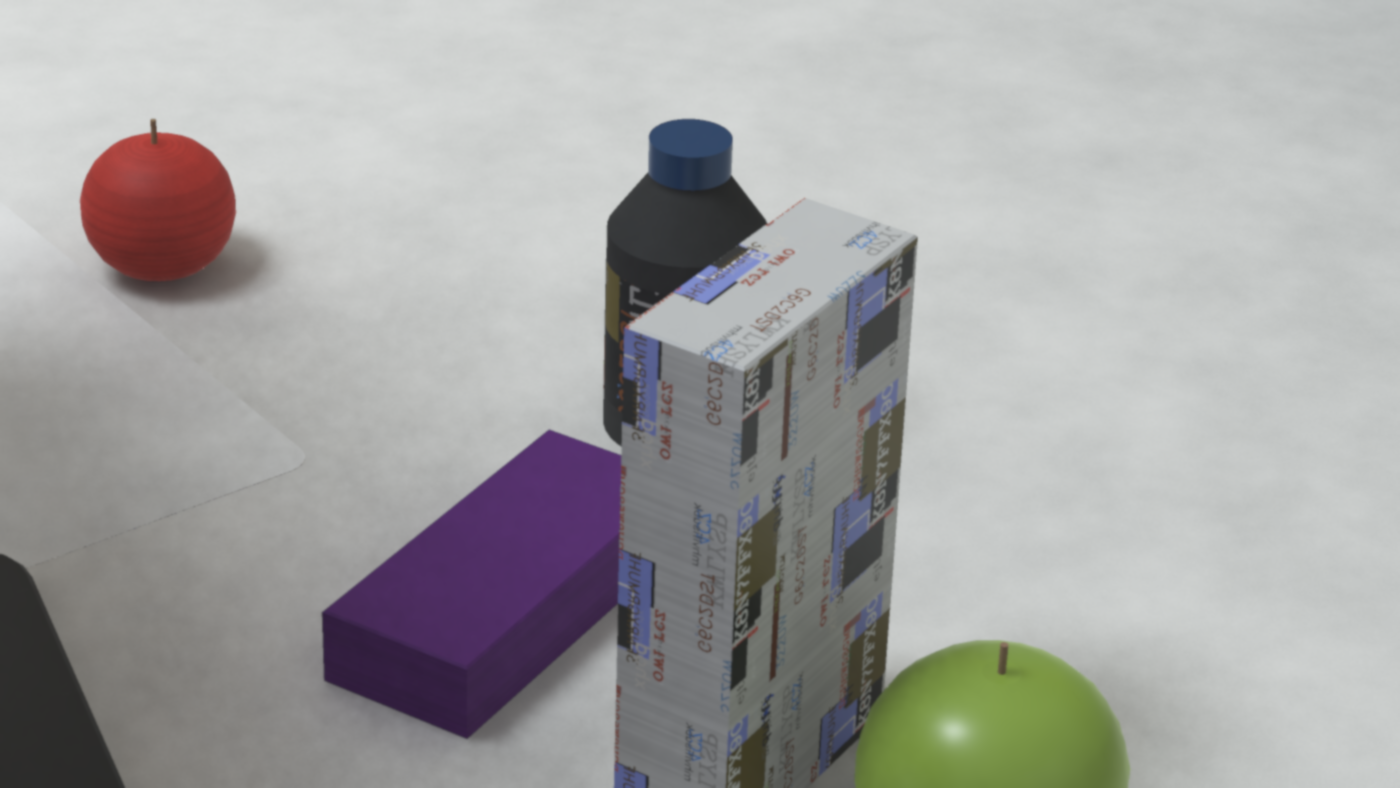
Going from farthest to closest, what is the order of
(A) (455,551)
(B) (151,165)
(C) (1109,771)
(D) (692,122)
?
(B) (151,165) > (D) (692,122) > (A) (455,551) > (C) (1109,771)

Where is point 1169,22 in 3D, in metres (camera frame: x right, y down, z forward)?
(0.217, -0.172, 1.572)

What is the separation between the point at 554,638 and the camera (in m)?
1.126

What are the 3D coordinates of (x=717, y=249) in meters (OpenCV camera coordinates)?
(0.006, -0.051, 1.198)

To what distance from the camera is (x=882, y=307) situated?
3.319 feet

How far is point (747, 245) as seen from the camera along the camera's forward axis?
1.007m

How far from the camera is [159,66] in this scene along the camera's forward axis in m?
1.500

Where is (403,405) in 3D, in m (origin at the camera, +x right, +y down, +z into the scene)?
(-0.111, 0.004, 1.266)

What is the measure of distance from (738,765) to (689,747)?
16mm

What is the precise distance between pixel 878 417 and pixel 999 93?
0.497m

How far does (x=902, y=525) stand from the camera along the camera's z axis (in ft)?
3.964

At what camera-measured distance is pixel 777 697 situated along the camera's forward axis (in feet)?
3.399

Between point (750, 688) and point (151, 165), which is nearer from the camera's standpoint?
point (750, 688)

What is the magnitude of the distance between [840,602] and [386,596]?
0.157m

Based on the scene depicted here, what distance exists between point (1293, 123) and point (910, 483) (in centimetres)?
35.0

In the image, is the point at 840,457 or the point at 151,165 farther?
the point at 151,165

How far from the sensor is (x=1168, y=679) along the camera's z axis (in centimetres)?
113.5

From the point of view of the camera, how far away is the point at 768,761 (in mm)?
1045

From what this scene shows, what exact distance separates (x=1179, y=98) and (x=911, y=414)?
30.2 cm

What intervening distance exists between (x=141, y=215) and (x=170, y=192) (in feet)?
0.046

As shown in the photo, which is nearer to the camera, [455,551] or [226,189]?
[455,551]

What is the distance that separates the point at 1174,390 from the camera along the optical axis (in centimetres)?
129.3

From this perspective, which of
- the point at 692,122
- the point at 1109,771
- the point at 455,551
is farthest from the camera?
the point at 692,122
